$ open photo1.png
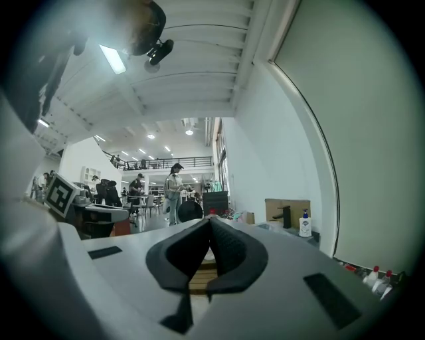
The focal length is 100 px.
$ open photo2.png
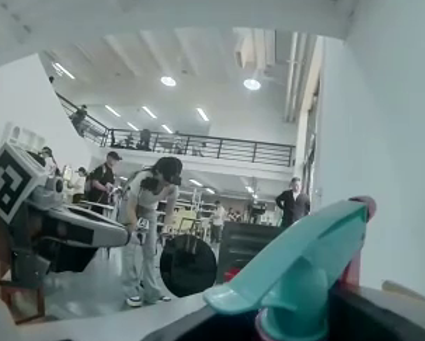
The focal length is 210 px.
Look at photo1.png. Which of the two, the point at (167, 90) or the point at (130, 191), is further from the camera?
the point at (130, 191)

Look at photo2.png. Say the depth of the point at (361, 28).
about 0.97 m

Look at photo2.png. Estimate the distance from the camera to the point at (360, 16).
about 1.00 m

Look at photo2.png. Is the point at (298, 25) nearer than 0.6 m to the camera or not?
no

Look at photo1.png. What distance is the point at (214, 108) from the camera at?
about 1.88 m

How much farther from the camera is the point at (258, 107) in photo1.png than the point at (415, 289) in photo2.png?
0.79 m

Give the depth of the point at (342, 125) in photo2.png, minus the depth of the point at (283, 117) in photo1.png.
0.52 m

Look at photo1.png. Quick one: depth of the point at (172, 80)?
about 1.29 m

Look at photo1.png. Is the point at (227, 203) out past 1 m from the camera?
yes

